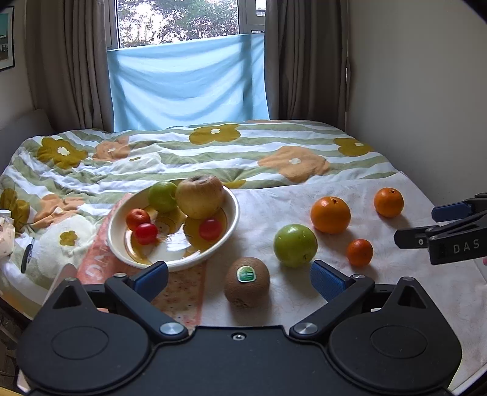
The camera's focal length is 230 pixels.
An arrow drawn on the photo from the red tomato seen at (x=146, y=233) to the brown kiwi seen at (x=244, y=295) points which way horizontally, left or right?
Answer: Right
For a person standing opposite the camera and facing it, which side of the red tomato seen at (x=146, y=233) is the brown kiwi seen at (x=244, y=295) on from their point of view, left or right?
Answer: Left
